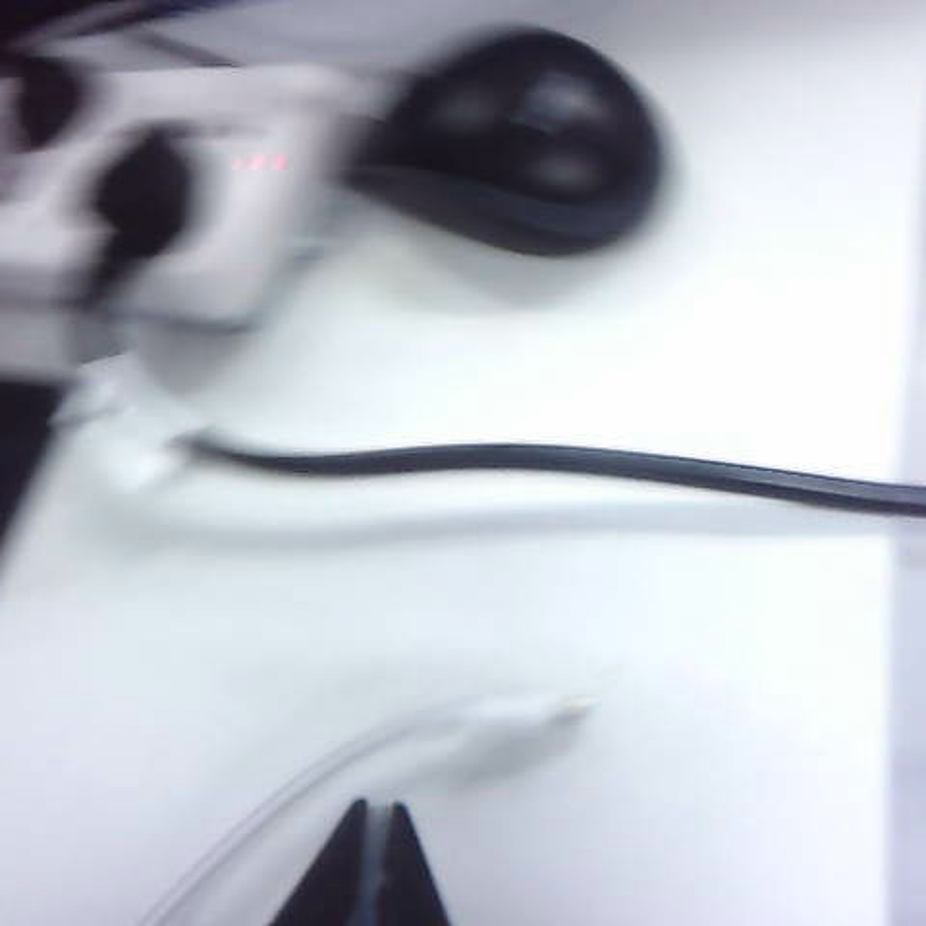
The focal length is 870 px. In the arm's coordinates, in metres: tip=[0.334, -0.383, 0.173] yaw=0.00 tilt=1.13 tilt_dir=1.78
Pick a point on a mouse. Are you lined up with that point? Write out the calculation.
Mouse: pixel (521, 145)
Going straight down, the gripper lands at: (597, 910)
Gap right in the image ~ 0.001 m
Gap up in the image ~ 0.178 m
Image right, in the arm's axes = (cos(yaw), sin(yaw)) = (cos(0.00), sin(0.00)) = (1.000, 0.000)
Image up, in the arm's axes = (-sin(yaw), cos(yaw)) = (0.000, 1.000)
Move = gap right * image right + gap up * image up = 0.001 * (1.000, 0.000) + 0.178 * (0.000, 1.000) = (0.001, 0.178) m
Target = tip + move = (0.334, -0.383) + (0.001, 0.178) = (0.335, -0.205) m
Distance to move = sqrt(0.001**2 + 0.178**2) = 0.178 m
Lined up (within 0.02 m)? 0.178 >= 0.02, so no
